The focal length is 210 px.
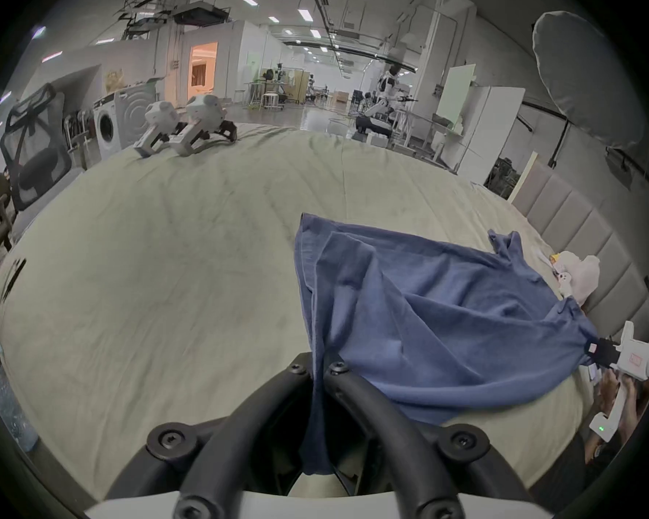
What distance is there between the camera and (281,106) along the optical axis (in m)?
4.529

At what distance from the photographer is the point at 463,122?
2648mm

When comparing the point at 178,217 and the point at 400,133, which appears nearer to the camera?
the point at 178,217

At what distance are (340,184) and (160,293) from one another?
1.258 ft

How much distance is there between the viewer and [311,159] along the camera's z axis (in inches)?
20.16

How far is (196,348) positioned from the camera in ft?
0.493

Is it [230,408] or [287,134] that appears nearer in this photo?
[230,408]

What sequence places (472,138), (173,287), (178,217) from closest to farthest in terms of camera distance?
(173,287) → (178,217) → (472,138)

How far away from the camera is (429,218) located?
41.3 cm

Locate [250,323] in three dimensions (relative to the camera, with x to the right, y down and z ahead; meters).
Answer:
(-0.069, 0.060, 0.180)

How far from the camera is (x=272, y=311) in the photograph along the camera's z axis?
7.62 inches

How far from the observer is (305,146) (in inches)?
23.49

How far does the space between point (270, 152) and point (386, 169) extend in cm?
34.6

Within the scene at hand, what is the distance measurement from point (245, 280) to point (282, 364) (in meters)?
0.100

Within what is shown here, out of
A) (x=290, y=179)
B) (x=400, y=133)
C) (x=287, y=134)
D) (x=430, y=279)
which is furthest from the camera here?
(x=400, y=133)

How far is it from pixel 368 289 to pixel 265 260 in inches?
4.88

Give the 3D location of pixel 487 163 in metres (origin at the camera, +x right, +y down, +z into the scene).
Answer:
(2.192, -1.300, 2.032)

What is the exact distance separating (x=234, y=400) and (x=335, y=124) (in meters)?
4.846

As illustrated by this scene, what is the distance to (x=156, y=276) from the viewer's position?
0.188 meters

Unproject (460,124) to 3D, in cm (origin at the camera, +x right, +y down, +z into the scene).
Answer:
(233.0, -231.8, 255.6)

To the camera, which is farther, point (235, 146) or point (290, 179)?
point (235, 146)

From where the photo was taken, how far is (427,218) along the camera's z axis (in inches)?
16.09

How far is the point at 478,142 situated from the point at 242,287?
361.7cm
